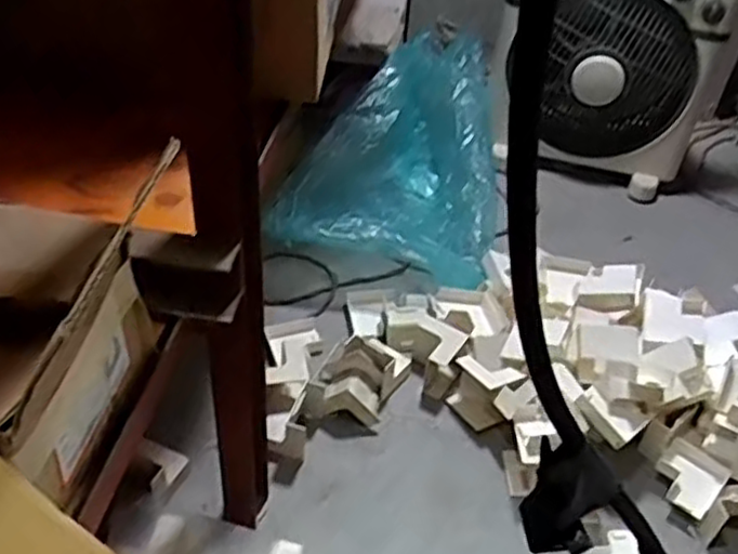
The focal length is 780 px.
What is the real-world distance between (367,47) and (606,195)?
1.545 ft

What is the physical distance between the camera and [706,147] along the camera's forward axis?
1.372 m

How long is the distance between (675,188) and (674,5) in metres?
0.319

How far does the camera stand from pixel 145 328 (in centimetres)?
50.3

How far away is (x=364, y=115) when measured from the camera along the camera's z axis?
1.196 metres

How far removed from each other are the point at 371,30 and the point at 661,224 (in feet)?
1.907

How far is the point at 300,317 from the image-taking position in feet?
3.426

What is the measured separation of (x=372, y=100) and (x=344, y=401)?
511mm

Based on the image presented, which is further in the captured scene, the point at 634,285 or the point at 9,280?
the point at 634,285

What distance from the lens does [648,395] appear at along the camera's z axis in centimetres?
87.8

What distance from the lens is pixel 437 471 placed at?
2.961 ft

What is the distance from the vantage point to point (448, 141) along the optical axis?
1.253 meters

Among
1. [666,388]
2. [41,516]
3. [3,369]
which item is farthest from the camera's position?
[666,388]

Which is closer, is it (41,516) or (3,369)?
(41,516)

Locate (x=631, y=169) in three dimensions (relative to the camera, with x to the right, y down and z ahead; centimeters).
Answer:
(43.1, -17.7, 127.6)

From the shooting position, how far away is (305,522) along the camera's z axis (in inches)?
32.93

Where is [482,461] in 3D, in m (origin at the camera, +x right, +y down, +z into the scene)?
(0.132, 0.215, 0.907)

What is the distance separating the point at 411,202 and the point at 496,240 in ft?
0.539

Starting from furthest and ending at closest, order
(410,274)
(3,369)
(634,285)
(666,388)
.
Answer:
(410,274) > (634,285) > (666,388) > (3,369)

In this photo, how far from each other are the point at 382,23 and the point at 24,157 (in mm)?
727

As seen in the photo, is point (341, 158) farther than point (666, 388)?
Yes

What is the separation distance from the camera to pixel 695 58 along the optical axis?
3.914 ft

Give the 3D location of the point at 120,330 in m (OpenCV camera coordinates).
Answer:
(-0.149, 0.032, 0.466)
